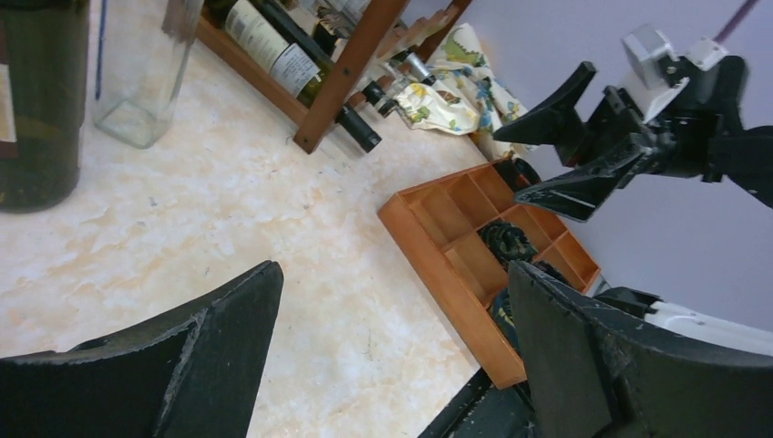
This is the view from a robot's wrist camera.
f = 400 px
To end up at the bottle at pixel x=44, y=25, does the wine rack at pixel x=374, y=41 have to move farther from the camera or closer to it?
closer

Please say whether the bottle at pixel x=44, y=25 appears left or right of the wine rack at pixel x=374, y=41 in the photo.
left

